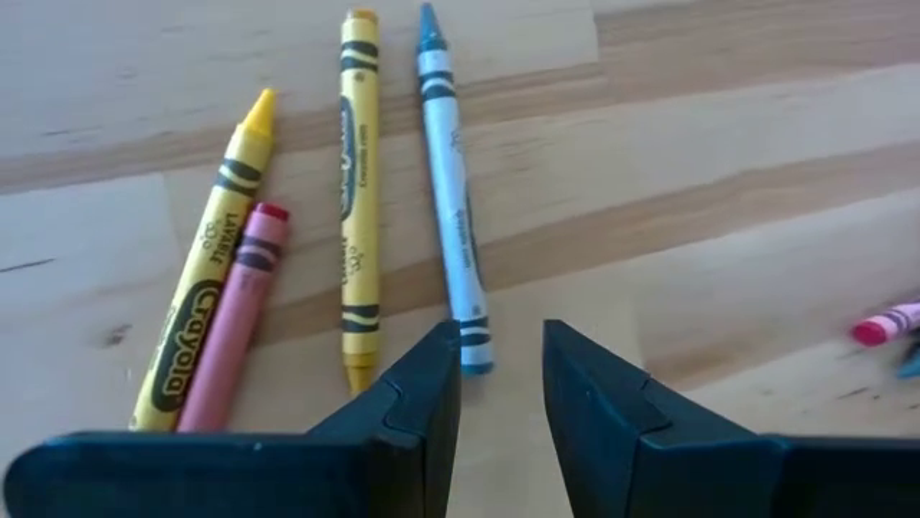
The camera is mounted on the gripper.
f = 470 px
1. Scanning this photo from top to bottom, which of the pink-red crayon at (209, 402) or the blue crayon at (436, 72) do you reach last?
the pink-red crayon
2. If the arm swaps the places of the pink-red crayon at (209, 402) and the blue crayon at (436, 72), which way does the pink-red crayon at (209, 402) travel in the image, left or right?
right
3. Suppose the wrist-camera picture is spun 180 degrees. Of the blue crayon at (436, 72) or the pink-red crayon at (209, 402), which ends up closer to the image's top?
the pink-red crayon
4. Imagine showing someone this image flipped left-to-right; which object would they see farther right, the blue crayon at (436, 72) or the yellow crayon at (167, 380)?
the yellow crayon
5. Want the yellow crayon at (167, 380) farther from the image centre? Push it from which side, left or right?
right
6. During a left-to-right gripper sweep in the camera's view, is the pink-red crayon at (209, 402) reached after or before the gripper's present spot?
before
